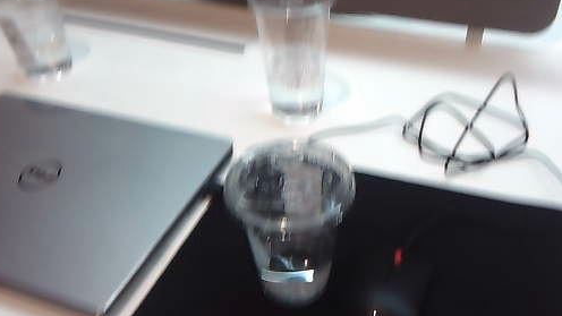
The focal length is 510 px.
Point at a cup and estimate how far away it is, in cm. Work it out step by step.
Pixel: (289, 189)
Edges: (260, 281), (304, 141)
Apparent size = √((304 - 260)² + (281 - 141)²) = 147 px
Physical size ≈ 11.6 cm
Depth = focal length × physical size / apparent size = 510 × 11.6 / 147 = 40.2 cm
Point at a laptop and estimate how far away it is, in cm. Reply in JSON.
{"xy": [67, 195], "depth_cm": 50.3}
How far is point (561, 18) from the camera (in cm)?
83.1
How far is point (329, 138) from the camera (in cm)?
59.9
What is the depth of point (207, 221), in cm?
49.4
